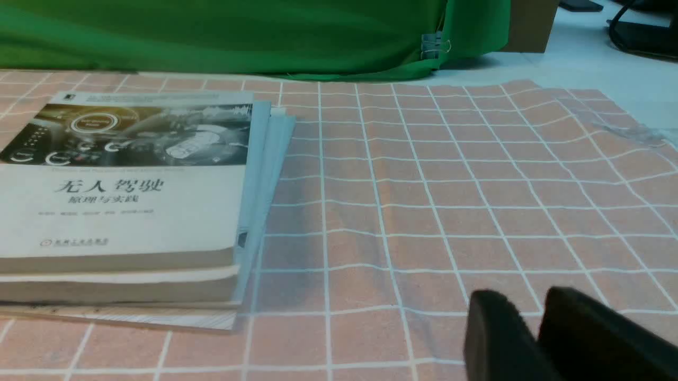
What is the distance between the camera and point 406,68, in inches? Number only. 23.0
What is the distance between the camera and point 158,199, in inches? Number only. 11.6
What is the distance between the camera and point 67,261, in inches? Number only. 9.9
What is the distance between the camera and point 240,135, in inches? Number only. 14.3
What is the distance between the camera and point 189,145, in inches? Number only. 13.8
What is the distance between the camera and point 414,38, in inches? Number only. 22.4
